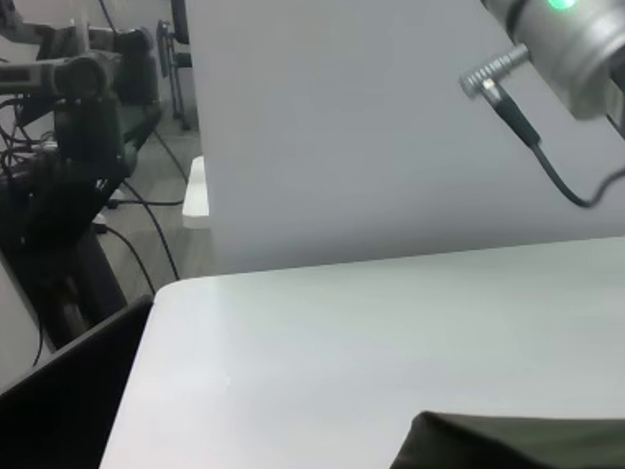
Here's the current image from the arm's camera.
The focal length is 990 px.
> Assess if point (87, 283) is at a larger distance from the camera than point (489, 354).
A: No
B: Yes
B
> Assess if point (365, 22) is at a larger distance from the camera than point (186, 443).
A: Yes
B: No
A
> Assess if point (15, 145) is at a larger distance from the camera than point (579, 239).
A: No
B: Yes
B
